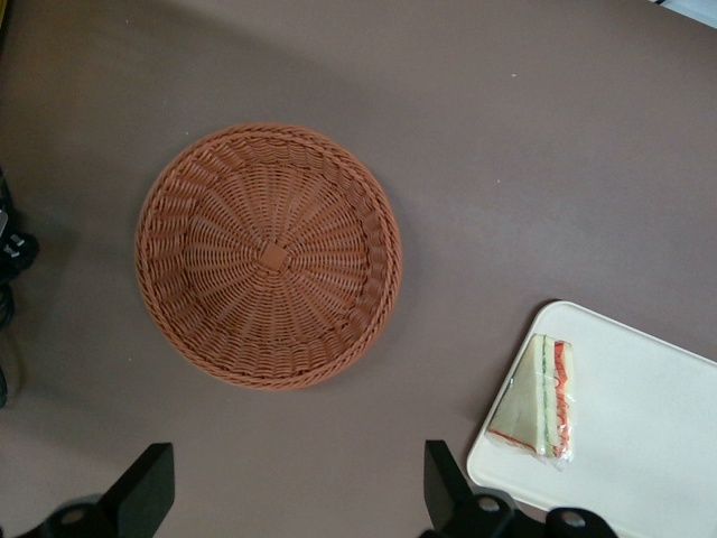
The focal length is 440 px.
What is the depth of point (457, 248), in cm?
52.5
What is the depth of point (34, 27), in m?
0.493
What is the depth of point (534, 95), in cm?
49.9
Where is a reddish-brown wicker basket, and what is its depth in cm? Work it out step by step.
Location: (270, 246)
Endpoints: (268, 124), (268, 388)
Apparent span = 388 − 124 = 264 px
Actual span ≈ 28.9 cm
Depth = focal length × actual span ÷ apparent span = 440 × 28.9 ÷ 264 = 48.2 cm
